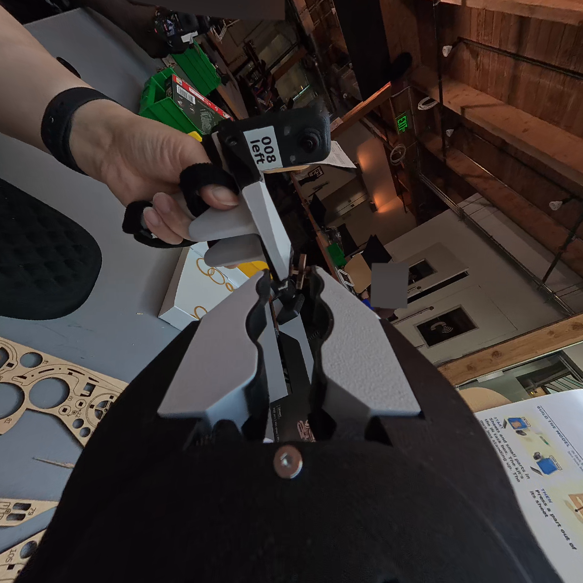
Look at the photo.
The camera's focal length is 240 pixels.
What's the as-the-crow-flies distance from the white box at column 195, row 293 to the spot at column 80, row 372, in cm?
I'd say 20.5cm.
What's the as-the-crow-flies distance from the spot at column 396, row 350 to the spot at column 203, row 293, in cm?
I'd say 39.5cm.
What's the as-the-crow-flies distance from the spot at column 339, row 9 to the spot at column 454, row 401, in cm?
I'd say 553.1cm.
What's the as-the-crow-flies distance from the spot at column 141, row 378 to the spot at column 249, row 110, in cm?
I'd say 524.3cm.
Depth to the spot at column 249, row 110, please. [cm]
Roughly 421.2cm.
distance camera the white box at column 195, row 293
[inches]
About 16.1in.
